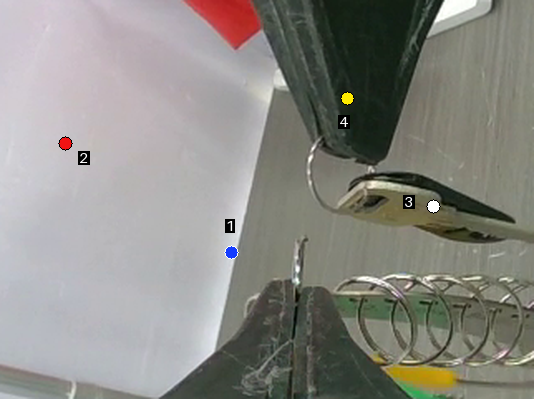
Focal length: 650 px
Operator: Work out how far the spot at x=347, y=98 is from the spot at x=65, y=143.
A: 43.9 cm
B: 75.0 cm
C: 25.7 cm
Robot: B
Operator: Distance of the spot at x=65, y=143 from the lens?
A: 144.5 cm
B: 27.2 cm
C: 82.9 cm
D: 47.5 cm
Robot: C
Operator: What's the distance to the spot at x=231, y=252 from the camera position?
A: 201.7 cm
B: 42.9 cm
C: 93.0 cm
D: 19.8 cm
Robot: C
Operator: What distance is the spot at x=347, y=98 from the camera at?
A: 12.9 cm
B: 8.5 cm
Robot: A
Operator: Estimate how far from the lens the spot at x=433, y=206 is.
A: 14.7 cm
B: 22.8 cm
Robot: A
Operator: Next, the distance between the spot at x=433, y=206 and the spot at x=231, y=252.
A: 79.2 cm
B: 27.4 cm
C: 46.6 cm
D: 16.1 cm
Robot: A
